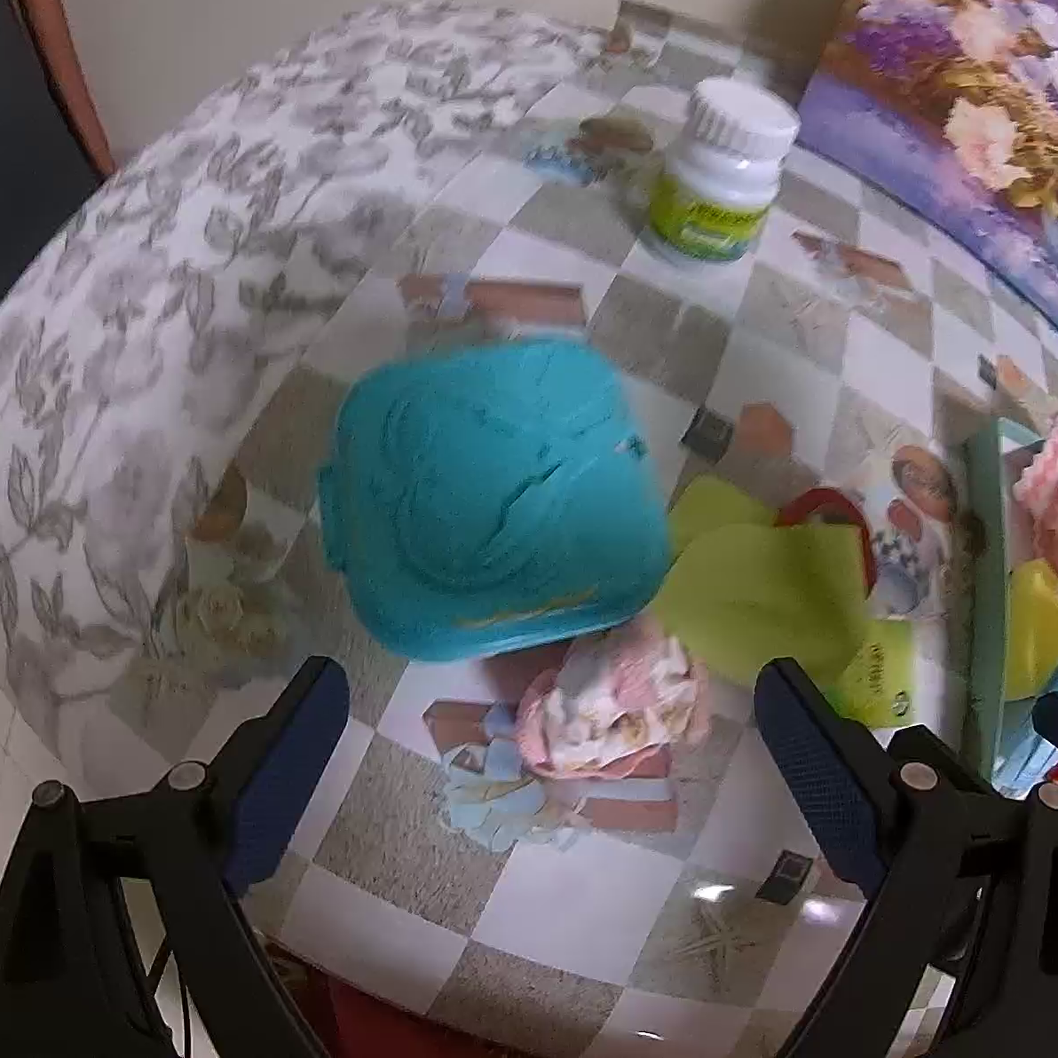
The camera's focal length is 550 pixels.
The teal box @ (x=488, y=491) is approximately 3.4 in in width.
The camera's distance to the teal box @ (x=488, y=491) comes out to 5.1 in.
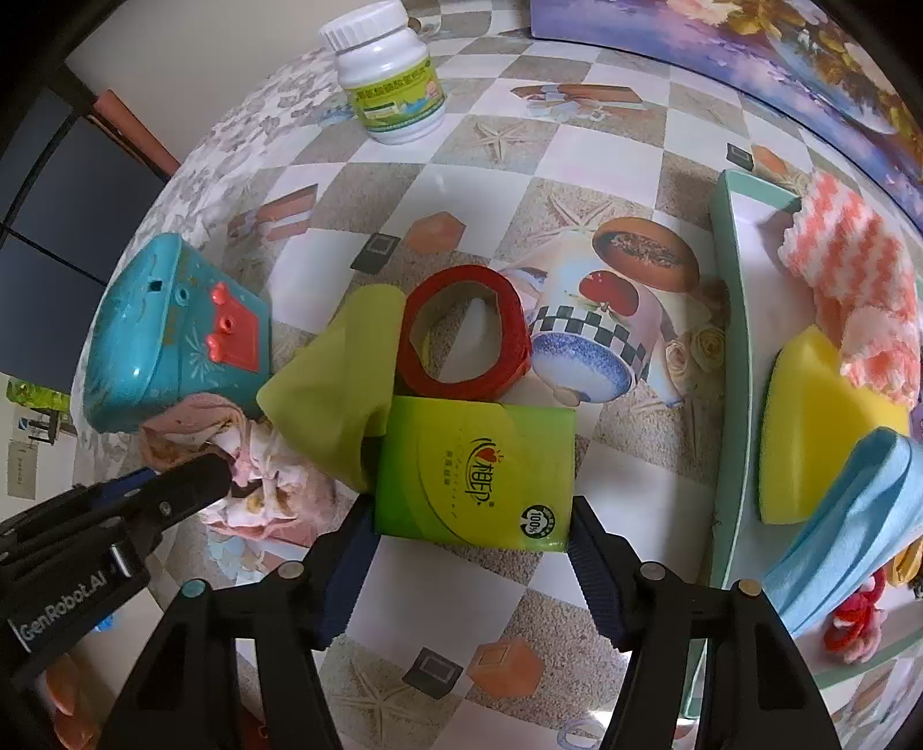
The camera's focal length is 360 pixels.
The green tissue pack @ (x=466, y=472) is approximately 2.4 in in width.
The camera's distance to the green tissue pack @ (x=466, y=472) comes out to 4.3 in.
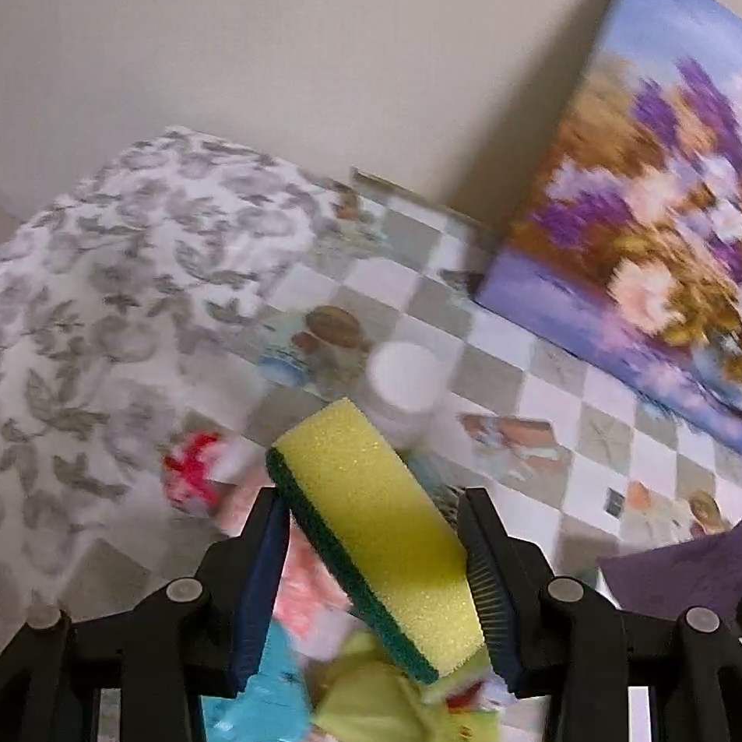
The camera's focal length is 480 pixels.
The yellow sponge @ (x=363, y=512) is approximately 1.2 in in width.
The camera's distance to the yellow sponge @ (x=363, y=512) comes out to 4.5 in.
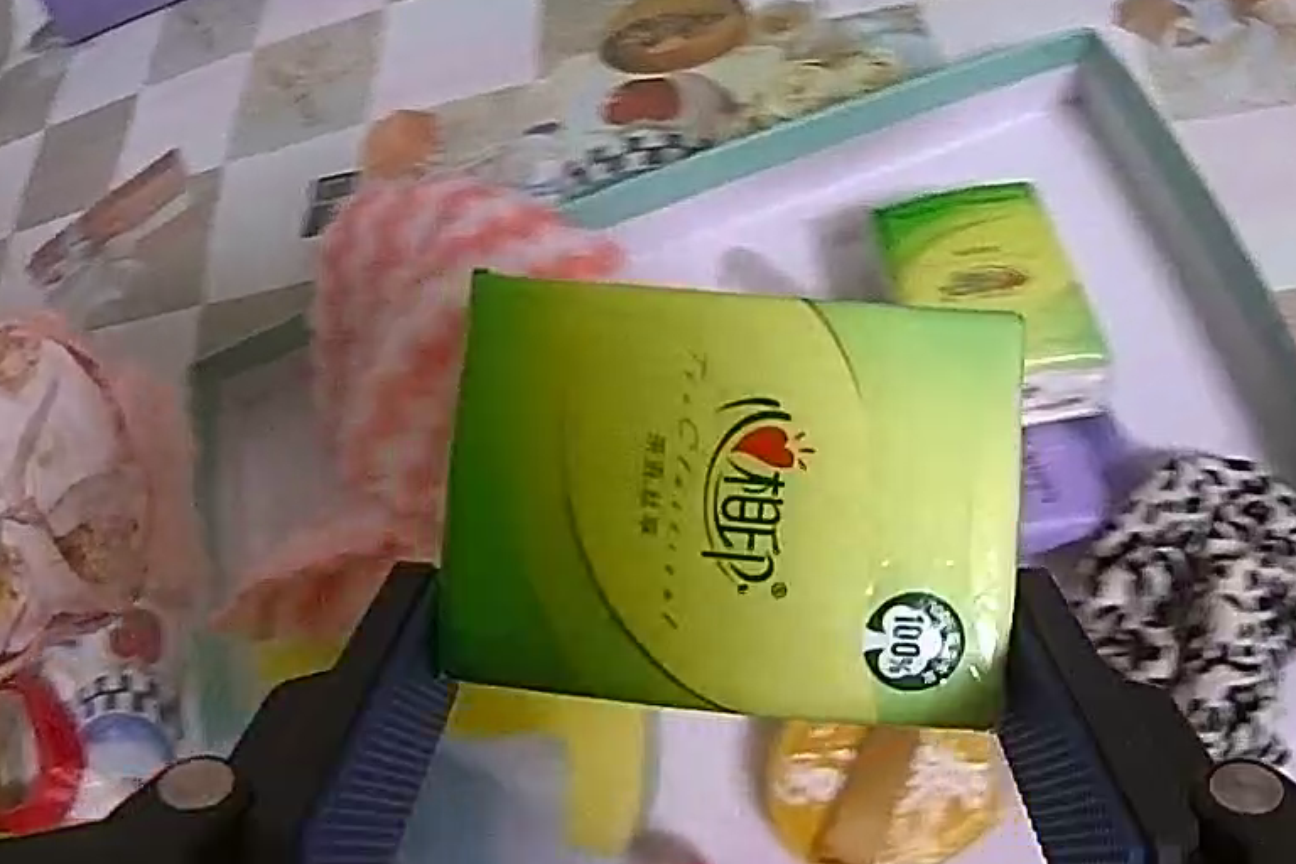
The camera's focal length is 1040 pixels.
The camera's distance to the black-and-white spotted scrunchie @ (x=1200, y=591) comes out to 7.8 in.
